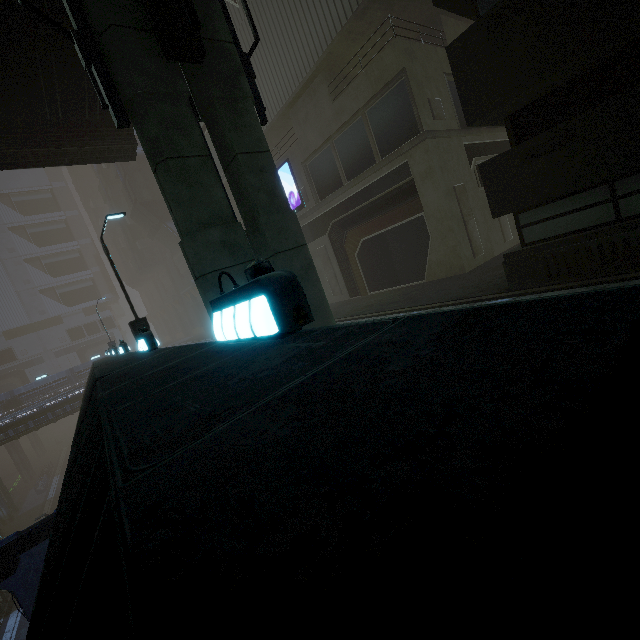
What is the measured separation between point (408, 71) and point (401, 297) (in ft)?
30.9

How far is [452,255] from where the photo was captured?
14.7 metres

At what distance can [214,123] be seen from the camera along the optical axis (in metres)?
5.57

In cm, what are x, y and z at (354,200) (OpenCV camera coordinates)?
(193, -668, 1789)

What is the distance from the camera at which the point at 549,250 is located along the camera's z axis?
8023 millimetres

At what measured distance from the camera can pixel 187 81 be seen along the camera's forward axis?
564 cm

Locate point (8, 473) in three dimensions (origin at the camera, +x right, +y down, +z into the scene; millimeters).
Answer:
(-56824, 28002, 58375)

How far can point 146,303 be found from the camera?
7356 cm

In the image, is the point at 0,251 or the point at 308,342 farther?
the point at 0,251

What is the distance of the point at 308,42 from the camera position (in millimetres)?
16422

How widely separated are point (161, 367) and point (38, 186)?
81.7m

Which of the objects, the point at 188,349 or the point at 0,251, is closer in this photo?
the point at 188,349

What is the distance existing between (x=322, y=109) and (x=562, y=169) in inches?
541

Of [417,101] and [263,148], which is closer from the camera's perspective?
[263,148]

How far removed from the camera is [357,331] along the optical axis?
149cm

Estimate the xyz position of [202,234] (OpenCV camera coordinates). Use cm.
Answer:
(-179, -130, 488)

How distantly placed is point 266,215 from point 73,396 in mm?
33112

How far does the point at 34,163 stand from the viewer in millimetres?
13070

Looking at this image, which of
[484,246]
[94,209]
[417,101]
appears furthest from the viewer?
[94,209]

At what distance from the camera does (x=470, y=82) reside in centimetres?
802

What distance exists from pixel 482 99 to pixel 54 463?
73.3 m

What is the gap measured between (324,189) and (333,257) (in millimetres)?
4136

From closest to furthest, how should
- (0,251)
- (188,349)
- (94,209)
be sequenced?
(188,349), (0,251), (94,209)
